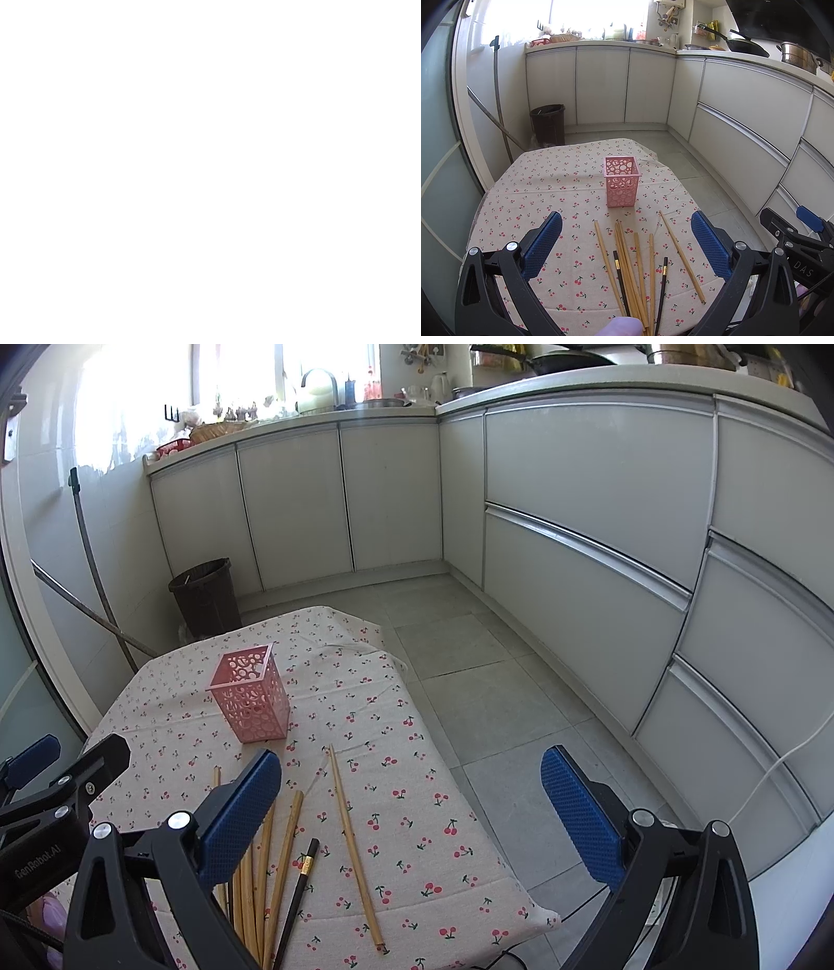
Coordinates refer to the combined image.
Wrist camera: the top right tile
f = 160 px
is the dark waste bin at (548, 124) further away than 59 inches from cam No
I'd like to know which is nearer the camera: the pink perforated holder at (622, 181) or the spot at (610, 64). pink perforated holder at (622, 181)
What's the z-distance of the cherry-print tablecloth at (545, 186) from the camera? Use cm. 41.4
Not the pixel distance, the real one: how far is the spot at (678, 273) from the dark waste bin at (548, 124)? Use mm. 1020
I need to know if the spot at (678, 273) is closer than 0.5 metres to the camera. Yes
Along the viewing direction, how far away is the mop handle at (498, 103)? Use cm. 48.0
